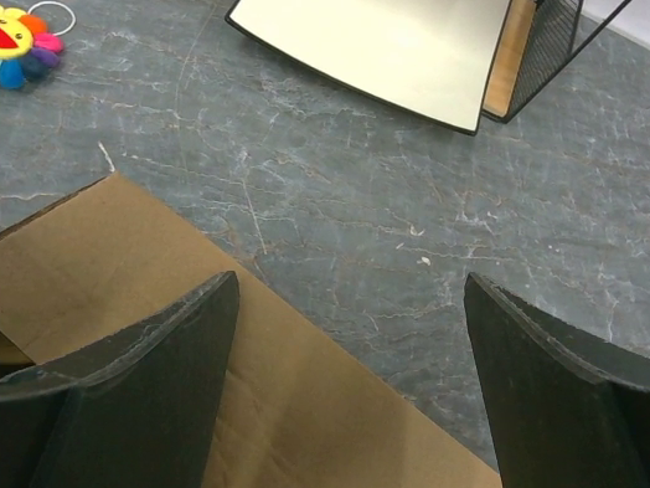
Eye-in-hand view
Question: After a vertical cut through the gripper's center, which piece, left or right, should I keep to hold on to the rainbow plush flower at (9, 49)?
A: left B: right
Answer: A

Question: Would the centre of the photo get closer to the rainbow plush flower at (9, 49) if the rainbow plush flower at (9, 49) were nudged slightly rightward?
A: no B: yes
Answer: B

